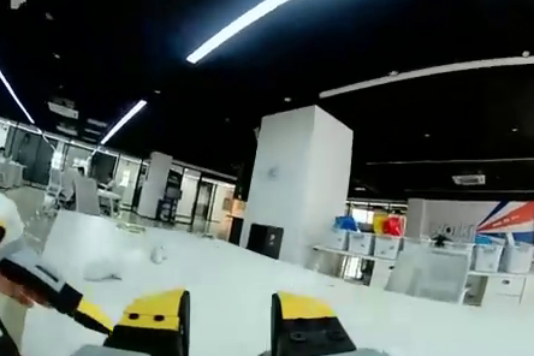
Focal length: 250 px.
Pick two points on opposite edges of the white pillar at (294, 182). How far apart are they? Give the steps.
Physical size ≈ 143.1 cm
Edges: (252, 175), (347, 192)
Size in the image = sqrt((347 - 252)^2 + (192 - 175)^2) = 97 px
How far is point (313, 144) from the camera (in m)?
3.074
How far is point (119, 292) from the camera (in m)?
0.494
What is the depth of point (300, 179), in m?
3.063
